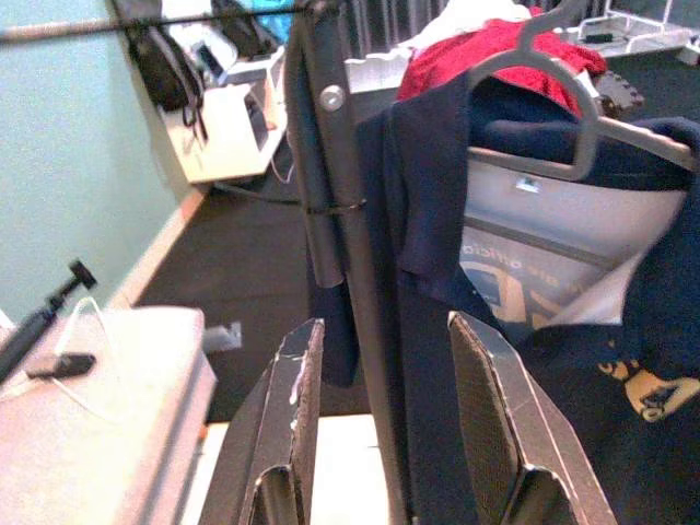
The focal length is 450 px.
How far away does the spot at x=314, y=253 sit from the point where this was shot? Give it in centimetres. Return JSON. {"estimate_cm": 24.7}
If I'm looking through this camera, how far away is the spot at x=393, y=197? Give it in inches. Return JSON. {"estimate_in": 11.7}
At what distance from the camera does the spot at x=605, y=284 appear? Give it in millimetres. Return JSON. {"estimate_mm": 264}
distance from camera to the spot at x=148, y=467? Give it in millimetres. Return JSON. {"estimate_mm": 624}
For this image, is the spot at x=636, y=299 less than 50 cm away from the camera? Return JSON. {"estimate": true}
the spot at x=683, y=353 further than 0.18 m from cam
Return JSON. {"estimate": true}
